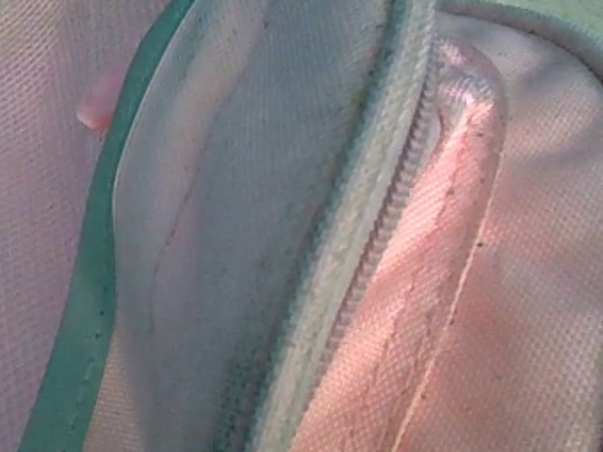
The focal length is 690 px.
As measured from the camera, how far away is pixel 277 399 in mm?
76

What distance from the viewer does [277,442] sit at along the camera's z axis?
75 millimetres

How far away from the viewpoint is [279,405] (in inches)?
2.98

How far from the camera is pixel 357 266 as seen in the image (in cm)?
8.5

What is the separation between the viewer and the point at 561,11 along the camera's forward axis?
481 mm
